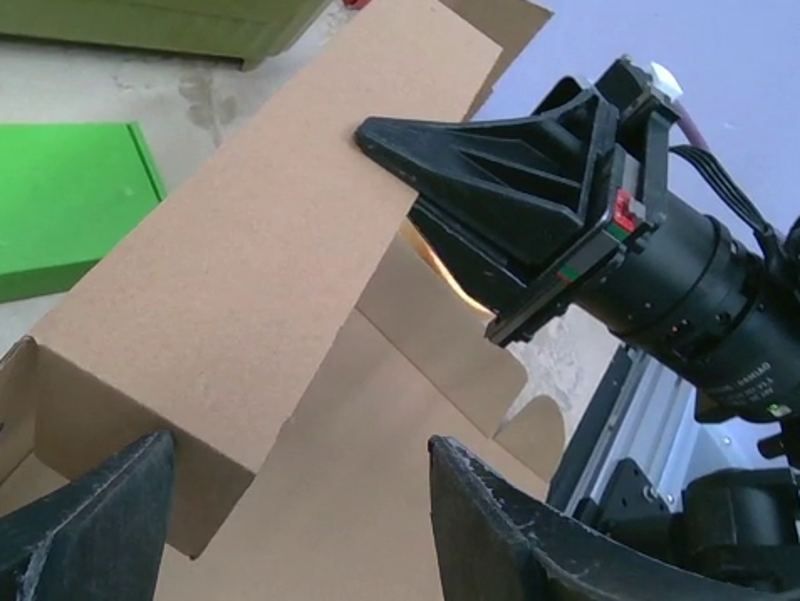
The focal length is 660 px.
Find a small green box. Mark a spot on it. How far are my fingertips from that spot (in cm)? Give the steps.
Where the fingertips would meet: at (299, 449), depth ≈ 14.8 cm
Small green box: at (10, 210), depth ≈ 31.1 cm
Forward = object depth − fingertip depth = 31.1 − 14.8 = 16.3 cm
Right of the fingertips ≈ -14.8 cm
Down from the fingertips ≈ -8.7 cm
Total distance = √(forward² + right² + down²) = √(16.3² + (-14.8)² + (-8.7)²) = 23.7 cm
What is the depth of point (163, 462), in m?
0.14
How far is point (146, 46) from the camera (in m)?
0.40
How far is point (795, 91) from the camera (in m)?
0.54
